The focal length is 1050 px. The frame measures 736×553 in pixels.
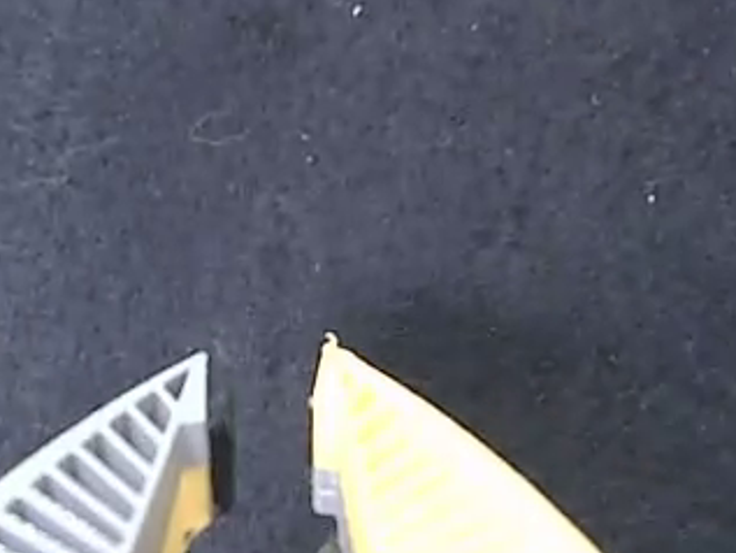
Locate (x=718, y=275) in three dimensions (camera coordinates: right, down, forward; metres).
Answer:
(0.043, 0.000, 0.136)

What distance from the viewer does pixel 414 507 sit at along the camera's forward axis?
9.9cm

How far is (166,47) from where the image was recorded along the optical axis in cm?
13.9

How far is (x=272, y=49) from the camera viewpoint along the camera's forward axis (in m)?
0.138

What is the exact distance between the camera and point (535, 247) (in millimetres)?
137

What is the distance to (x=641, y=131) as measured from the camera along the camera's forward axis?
0.443 ft

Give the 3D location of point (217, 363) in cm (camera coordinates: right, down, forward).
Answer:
(-2.0, 1.2, 14.1)

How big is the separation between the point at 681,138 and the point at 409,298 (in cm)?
3.9

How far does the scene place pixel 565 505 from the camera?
0.139m

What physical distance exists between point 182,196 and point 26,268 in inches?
0.95

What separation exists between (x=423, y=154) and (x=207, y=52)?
3.2cm

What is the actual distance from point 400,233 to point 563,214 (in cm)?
2.1

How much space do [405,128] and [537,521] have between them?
0.059 metres

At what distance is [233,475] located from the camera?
140 mm

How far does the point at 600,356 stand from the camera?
0.451ft

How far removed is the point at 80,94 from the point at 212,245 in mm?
28

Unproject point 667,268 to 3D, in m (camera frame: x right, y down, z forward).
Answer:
(0.037, -0.001, 0.136)

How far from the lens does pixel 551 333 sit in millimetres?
138
